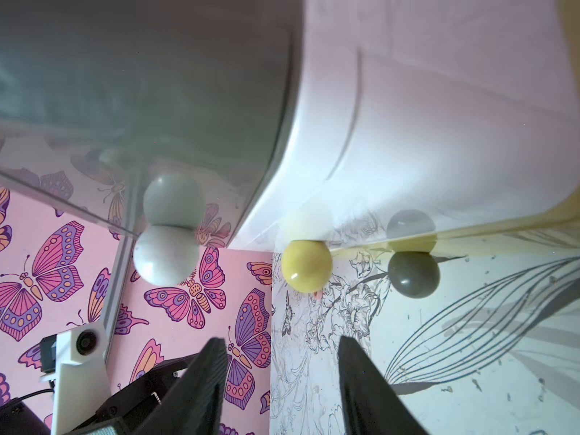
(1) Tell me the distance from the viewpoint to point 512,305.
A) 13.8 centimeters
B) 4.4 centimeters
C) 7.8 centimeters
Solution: A
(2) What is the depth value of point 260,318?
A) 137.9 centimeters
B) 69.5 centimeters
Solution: B
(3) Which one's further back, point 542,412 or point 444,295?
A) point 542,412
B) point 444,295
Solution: B
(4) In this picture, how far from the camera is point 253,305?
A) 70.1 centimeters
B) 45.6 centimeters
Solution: A
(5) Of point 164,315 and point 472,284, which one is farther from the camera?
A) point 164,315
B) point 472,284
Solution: A
